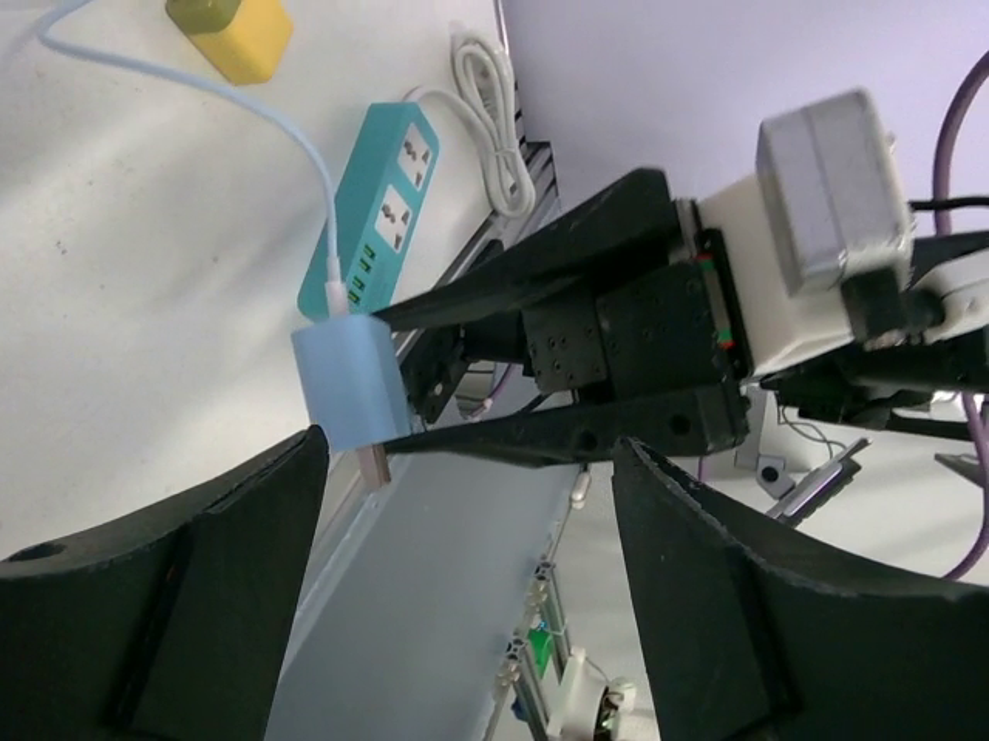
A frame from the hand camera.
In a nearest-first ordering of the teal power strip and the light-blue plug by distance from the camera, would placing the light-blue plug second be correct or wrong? wrong
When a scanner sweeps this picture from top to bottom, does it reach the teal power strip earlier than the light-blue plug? yes
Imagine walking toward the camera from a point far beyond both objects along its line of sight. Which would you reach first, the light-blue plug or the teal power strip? the teal power strip
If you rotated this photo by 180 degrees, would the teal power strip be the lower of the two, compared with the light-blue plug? yes
